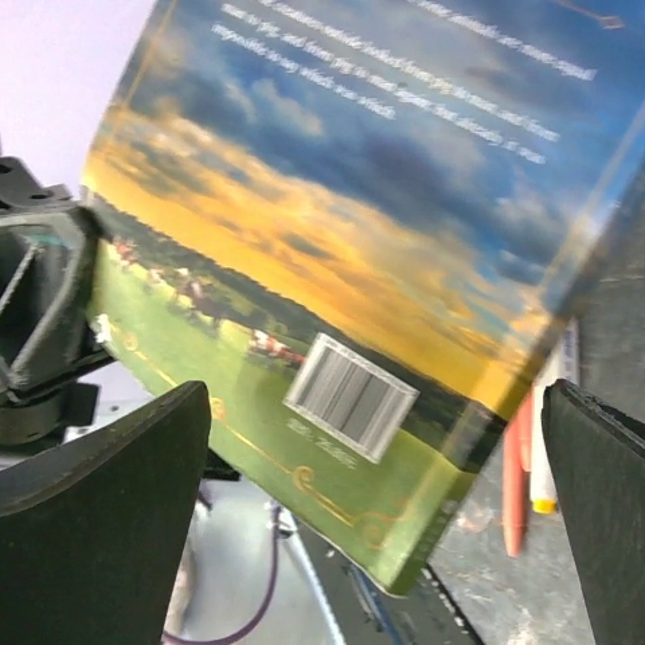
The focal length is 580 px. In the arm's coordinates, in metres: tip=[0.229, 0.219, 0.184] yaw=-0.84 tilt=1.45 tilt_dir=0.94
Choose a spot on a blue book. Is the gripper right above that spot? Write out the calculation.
Blue book: pixel (378, 161)
Spot straight below the gripper: (377, 390)
Gap right in the picture ≈ 0.020 m
Gap up in the picture ≈ 0.055 m
Picture right, in the arm's axes = (cos(yaw), sin(yaw)) = (cos(-0.84), sin(-0.84)) = (0.667, -0.745)
Picture up, in the arm's axes = (-sin(yaw), cos(yaw)) = (0.745, 0.667)
Move = gap right · picture right + gap up · picture up = 0.020 · (0.667, -0.745) + 0.055 · (0.745, 0.667) = (0.054, 0.022) m
Target = tip + move = (0.229, 0.219) + (0.054, 0.022) = (0.283, 0.241) m
Length of the move = √(0.054² + 0.022²) = 0.058 m
Lined up (within 0.02 m)? 0.058 ≥ 0.02, so no
